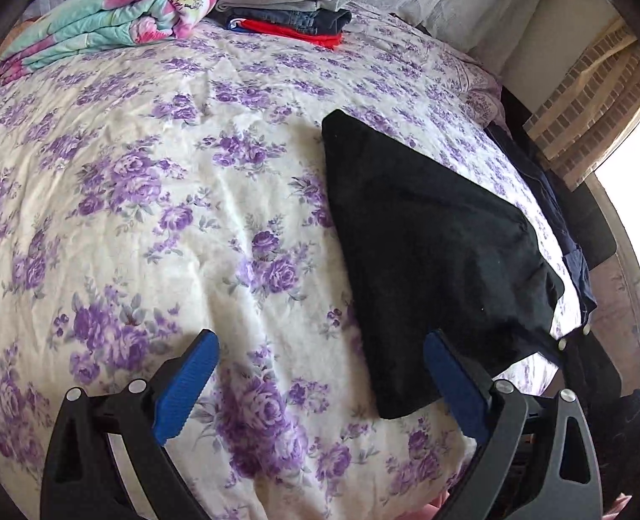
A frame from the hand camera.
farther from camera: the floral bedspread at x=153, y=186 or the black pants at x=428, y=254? The black pants is more distant.
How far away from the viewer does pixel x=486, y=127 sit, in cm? Depth: 57.6 centimetres.
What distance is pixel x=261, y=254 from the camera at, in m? 0.149 metres.
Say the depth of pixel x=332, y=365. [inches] It's about 5.3 inches away.
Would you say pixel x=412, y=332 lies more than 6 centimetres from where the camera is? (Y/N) Y
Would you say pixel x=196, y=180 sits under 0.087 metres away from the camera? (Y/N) N
